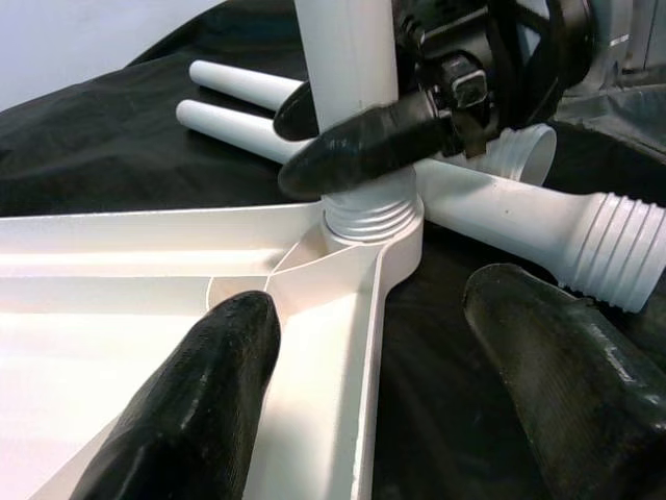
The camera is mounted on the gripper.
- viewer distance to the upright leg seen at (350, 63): 15.2 centimetres
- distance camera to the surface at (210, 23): 48.4 centimetres
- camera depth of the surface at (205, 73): 39.5 centimetres
